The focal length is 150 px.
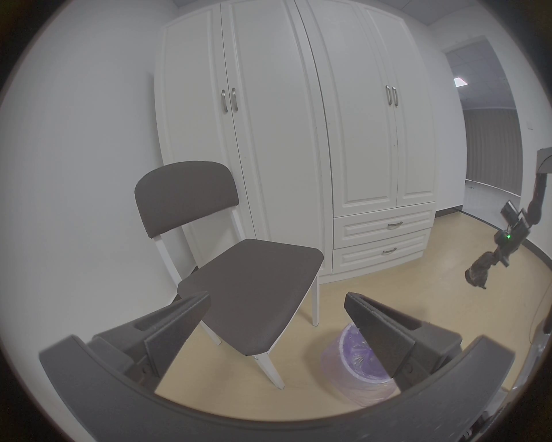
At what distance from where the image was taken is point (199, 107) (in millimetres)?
525

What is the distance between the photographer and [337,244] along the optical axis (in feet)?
2.547

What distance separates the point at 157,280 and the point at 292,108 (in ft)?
3.730

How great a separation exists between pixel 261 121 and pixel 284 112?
10.6 centimetres

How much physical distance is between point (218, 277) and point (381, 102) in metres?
1.040

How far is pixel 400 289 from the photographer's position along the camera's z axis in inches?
26.64

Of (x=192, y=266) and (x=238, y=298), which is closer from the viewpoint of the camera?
(x=238, y=298)

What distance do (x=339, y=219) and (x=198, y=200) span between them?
2.118ft

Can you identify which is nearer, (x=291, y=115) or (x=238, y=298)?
(x=238, y=298)

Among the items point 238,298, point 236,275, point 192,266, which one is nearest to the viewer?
point 238,298

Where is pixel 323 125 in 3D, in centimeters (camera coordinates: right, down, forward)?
(20.6, -42.4, 56.8)

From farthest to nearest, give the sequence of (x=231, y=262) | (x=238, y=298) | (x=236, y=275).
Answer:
1. (x=231, y=262)
2. (x=236, y=275)
3. (x=238, y=298)

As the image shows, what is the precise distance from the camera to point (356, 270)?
856 millimetres

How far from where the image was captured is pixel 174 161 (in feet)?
1.994

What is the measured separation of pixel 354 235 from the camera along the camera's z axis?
0.757m

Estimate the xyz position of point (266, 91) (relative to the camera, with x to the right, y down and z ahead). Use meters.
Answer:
(-0.040, -0.561, 0.513)

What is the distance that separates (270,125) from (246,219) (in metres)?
0.445

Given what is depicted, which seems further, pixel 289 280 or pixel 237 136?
pixel 237 136

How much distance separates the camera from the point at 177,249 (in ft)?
3.095

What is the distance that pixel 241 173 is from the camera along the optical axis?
64.0cm

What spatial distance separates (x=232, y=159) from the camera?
617mm

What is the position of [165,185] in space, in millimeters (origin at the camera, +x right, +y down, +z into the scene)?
(-343, -113, 391)

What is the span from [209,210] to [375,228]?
2.750 ft
